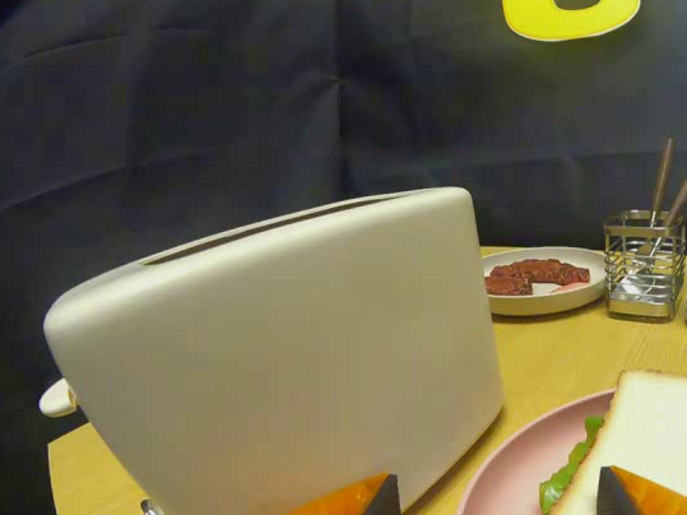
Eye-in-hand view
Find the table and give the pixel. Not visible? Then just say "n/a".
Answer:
(570, 351)
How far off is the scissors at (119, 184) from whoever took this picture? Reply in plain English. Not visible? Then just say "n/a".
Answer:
n/a
